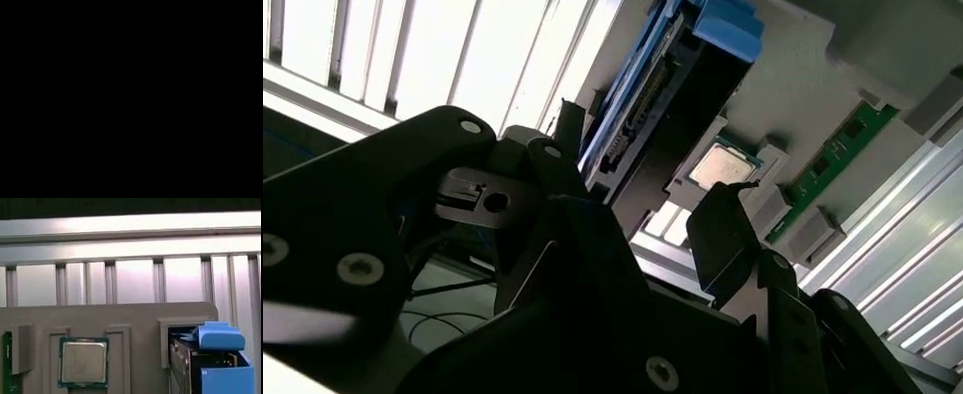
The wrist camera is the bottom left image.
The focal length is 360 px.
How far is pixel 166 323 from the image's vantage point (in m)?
0.267

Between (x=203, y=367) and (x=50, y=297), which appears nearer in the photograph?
(x=203, y=367)

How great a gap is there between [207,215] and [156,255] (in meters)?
0.054

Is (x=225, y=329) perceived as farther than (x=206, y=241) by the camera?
No

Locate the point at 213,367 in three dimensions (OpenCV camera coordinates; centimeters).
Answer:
(3.1, 2.7, 13.2)

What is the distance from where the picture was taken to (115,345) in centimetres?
27.6

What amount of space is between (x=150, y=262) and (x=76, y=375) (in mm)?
105

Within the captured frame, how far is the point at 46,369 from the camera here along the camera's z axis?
0.277 meters

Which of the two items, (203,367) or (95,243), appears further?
(95,243)

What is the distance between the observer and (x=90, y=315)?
0.286m

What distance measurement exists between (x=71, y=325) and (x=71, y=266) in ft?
0.157

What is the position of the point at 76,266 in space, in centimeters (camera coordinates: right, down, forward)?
(-4.3, -2.3, 29.9)

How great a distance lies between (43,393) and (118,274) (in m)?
0.107

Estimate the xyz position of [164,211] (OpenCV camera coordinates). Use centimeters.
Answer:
(10.5, -26.4, 110.7)

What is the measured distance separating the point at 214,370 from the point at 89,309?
0.557 feet

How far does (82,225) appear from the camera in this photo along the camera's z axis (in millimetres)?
301

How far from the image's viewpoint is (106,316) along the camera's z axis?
0.285 metres

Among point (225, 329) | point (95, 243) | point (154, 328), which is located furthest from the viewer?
point (95, 243)

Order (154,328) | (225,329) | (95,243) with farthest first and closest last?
1. (95,243)
2. (154,328)
3. (225,329)

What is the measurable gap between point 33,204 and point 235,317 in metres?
0.977

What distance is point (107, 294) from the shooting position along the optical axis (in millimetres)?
296

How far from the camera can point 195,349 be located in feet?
0.447

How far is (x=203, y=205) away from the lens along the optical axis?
1.102 m
